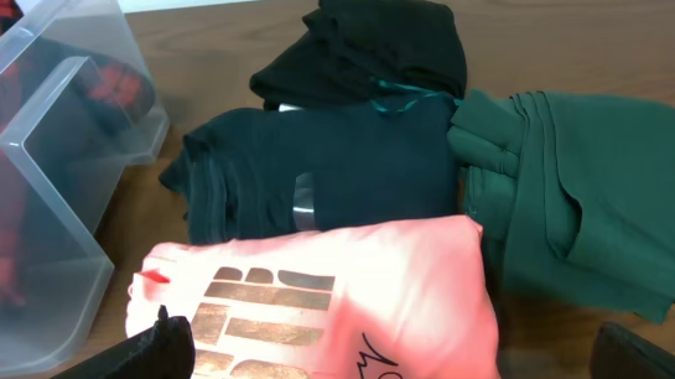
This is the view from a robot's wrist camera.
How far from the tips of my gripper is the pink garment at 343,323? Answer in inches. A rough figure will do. The separation between the fingertips and the pink garment at 343,323 measures 3 inches.
